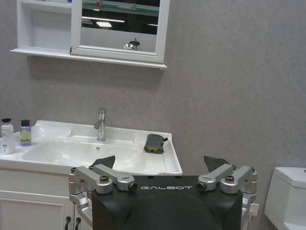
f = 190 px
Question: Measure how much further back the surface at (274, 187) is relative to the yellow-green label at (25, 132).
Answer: ~274mm

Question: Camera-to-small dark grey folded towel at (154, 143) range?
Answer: ~980mm

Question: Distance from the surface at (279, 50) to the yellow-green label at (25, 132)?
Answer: ~1385mm

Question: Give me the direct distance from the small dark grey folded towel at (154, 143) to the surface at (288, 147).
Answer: ~834mm

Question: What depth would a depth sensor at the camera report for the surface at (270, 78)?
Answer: ~1060mm

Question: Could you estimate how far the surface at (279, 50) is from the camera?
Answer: ~1034mm

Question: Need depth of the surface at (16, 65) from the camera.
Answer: ~1052mm

